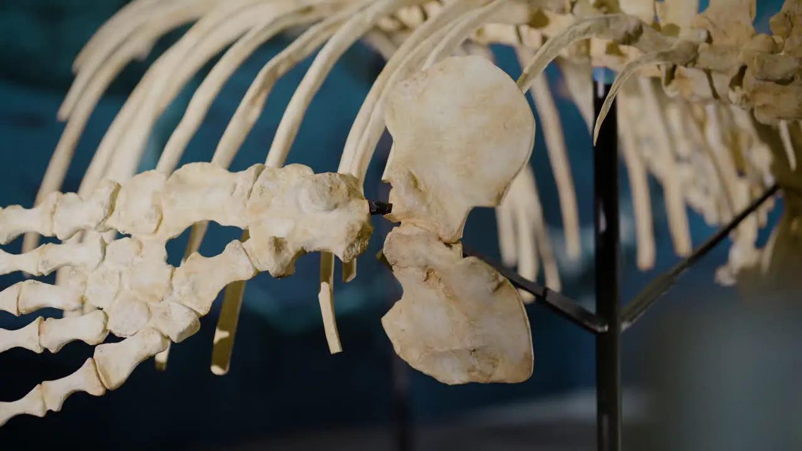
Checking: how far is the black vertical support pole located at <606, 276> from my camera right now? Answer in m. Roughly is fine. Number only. 1.19
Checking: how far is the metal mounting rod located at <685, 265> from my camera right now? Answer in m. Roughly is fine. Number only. 1.22
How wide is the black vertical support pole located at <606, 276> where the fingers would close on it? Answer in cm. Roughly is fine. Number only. 2
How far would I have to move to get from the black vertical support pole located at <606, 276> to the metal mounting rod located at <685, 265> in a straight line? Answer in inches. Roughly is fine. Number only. 4
